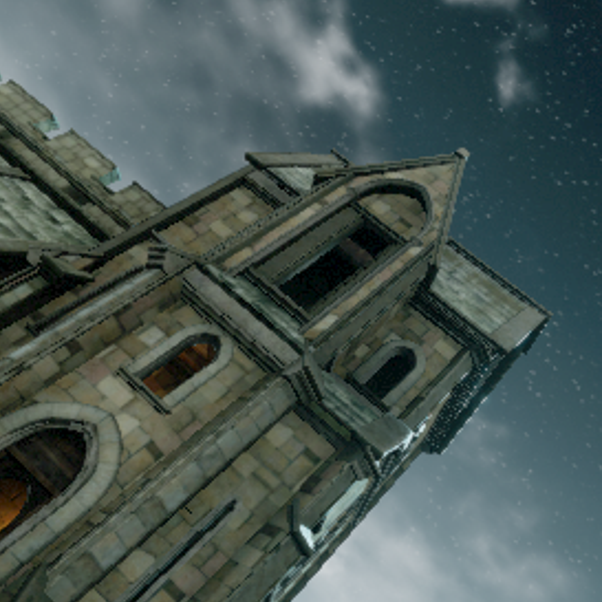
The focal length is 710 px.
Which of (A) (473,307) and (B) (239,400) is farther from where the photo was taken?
(A) (473,307)

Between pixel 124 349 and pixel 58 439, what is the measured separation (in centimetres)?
225

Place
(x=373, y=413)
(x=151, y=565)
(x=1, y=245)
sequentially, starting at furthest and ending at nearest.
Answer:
(x=1, y=245) → (x=373, y=413) → (x=151, y=565)

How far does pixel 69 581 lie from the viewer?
1321 centimetres

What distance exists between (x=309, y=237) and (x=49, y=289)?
20.9 ft

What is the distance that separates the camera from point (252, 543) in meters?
14.4

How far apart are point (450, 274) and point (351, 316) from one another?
623 centimetres

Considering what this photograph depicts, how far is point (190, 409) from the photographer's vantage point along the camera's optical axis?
1565 centimetres

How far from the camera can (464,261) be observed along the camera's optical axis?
24.1 m

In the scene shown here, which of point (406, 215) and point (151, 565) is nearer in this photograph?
point (151, 565)

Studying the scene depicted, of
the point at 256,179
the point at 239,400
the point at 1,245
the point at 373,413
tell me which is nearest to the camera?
the point at 239,400

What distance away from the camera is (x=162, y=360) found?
1632 cm

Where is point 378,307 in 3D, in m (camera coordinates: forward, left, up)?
(17.88, -2.07, -0.16)

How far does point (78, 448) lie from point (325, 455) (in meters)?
4.83

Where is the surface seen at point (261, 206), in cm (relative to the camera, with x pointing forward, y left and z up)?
(2193, 99, 288)

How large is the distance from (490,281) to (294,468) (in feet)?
37.4

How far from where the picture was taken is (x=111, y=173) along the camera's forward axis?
80.4ft

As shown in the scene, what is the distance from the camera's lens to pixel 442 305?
1992cm

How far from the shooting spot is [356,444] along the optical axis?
609 inches

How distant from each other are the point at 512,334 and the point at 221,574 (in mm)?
10882

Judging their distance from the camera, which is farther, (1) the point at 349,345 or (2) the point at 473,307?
(2) the point at 473,307

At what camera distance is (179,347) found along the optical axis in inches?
652

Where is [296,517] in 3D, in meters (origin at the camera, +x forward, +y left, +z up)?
(14.29, -0.05, -4.20)
